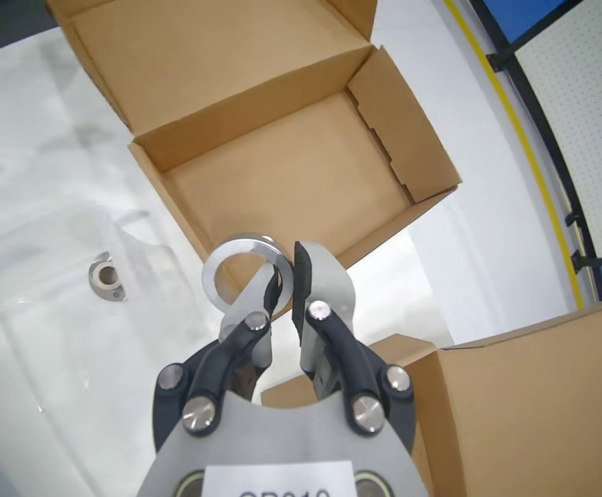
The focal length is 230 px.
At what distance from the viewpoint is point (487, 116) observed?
1.29 meters

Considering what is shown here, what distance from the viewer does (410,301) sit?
1.085ft

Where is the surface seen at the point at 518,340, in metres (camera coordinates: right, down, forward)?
(0.236, 0.097, 0.217)

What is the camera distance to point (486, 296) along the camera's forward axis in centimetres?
115.1

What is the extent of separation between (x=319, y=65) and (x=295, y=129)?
8.1 centimetres

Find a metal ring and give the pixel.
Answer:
(249,241)

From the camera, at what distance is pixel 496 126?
4.284 feet

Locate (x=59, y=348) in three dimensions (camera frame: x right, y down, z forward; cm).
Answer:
(-25.5, 10.9, 23.0)

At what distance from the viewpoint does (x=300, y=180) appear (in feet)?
1.01

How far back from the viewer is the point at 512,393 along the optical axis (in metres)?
0.23

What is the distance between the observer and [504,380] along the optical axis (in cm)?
23.3

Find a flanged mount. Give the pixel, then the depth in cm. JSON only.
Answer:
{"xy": [107, 282], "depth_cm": 24.5}

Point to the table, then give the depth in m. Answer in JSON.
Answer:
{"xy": [57, 188], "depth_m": 0.240}

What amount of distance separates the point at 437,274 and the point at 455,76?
48.38 inches

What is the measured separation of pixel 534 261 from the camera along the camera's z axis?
128.1cm

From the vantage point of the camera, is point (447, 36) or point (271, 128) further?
point (447, 36)

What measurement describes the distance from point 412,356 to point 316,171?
25.8cm

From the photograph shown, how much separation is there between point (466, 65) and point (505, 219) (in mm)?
1017

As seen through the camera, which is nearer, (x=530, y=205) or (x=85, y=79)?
(x=85, y=79)

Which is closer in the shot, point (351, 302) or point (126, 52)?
point (351, 302)
